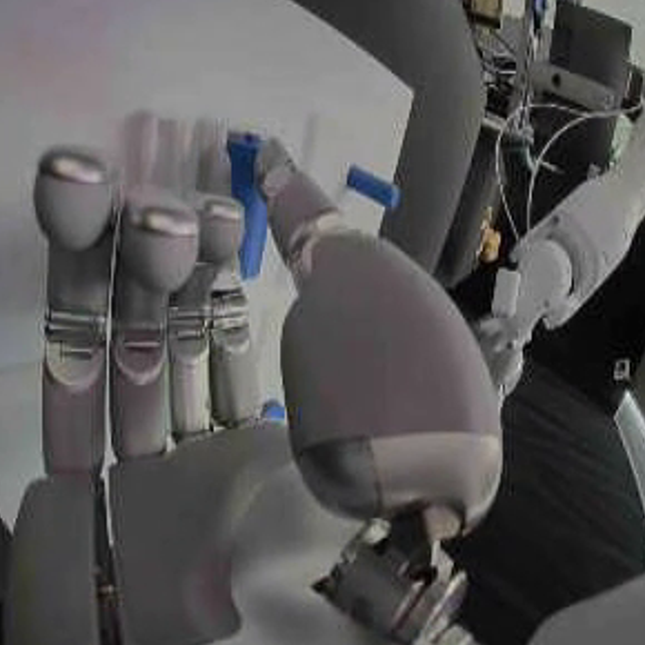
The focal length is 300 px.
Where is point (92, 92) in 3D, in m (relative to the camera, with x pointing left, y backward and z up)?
(0.090, -0.079, 0.071)

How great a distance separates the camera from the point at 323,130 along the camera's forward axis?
192 millimetres

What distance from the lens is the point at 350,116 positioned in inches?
8.21

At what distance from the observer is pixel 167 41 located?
0.303 feet

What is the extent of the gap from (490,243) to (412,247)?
72.86 inches

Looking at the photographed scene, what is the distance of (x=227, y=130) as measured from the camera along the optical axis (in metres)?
0.14

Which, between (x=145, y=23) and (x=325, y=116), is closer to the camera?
(x=145, y=23)

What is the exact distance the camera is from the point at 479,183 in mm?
1223

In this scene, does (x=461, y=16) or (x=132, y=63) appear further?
(x=461, y=16)

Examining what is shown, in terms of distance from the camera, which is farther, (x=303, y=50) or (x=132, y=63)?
(x=303, y=50)

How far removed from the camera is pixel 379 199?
221 millimetres

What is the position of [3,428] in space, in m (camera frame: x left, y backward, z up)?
(0.167, -0.101, -0.059)

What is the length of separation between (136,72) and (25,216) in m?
0.07

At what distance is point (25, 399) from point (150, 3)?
172 millimetres

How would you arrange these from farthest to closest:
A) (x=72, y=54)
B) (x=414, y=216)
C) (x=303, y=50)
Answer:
1. (x=414, y=216)
2. (x=303, y=50)
3. (x=72, y=54)

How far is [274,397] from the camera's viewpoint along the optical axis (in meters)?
0.32

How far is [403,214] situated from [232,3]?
1.080 feet

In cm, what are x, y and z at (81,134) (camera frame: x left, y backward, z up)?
(9.6, -8.4, 5.8)

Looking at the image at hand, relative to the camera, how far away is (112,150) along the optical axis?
0.319 ft

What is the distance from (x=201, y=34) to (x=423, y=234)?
18.52 inches

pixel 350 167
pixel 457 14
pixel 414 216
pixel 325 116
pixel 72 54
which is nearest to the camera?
pixel 72 54

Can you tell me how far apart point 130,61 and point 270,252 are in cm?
13.6

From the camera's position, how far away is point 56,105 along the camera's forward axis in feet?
0.23
